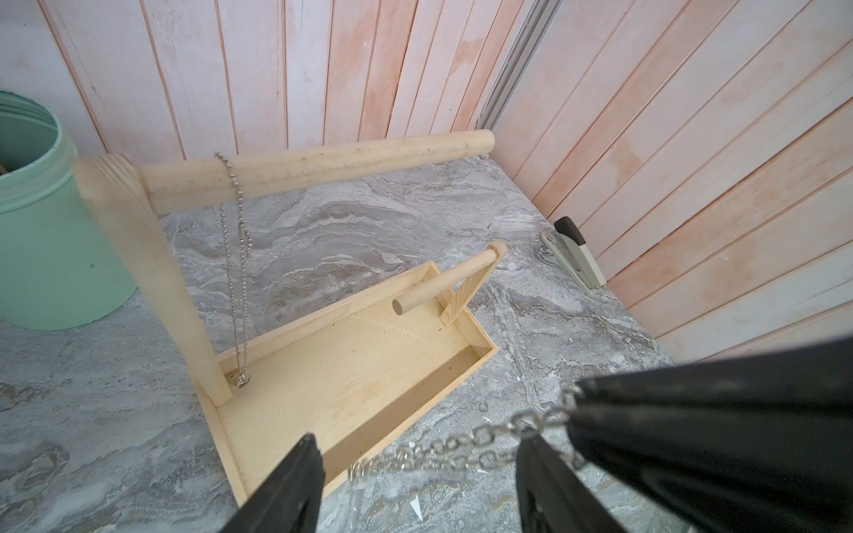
The alignment correction needed for the tall dowel at [323, 161] in the tool frame is 1.9in left and 2.6in up.
Laterally, the jewelry display stand at [345, 369] lies away from the gripper tips by 3.3in left.
Looking down the gripper's axis, the fingertips are behind the tall dowel at [323, 161] by 3.9in.
